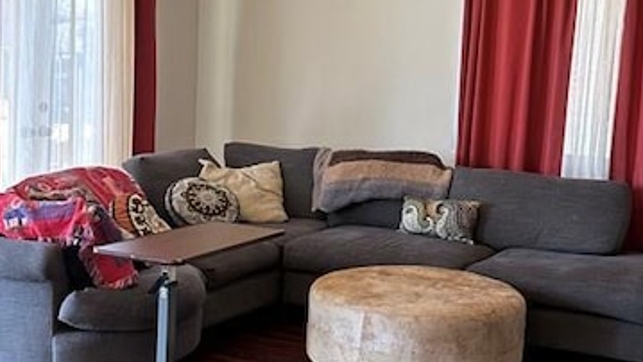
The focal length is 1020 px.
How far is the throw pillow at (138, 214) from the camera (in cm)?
493.8
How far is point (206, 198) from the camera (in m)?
5.605
